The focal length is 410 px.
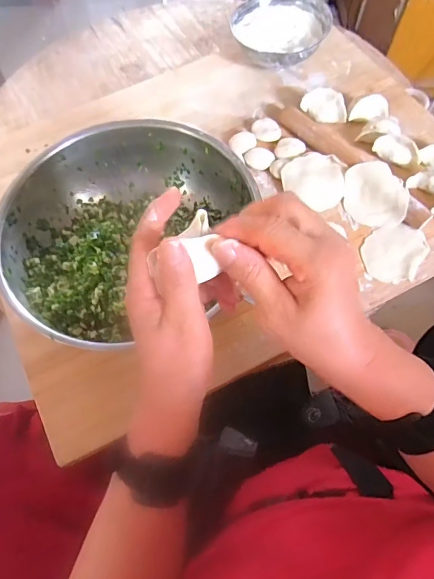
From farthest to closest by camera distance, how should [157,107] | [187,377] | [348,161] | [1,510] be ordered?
[157,107], [348,161], [1,510], [187,377]

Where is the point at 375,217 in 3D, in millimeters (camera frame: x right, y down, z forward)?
(198, -90, 527)

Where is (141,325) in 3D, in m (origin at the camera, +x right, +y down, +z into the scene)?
(-0.049, 0.024, 0.264)

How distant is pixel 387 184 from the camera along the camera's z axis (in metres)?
0.52

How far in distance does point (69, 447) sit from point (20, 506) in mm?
143

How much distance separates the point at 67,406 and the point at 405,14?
4.148 ft

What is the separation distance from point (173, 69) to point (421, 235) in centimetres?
47.6

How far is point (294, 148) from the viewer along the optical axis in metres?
0.58

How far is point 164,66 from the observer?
2.299ft

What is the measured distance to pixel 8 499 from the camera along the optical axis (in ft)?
1.57

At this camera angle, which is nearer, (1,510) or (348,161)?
(1,510)

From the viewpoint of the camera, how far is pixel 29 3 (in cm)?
147.5

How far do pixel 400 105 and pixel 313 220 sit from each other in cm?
46.4

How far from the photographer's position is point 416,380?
10.85 inches

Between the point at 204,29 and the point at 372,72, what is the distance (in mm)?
303

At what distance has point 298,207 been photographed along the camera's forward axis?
0.26 meters

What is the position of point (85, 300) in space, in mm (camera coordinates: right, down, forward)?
(-133, 11, 410)

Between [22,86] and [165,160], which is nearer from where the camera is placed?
[165,160]

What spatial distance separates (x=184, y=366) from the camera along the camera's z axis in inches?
10.42

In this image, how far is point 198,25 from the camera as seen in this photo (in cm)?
74.8

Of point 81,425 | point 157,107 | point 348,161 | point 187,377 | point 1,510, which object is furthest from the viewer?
point 157,107

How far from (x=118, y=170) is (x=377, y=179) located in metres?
0.33

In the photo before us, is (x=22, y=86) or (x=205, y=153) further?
(x=22, y=86)
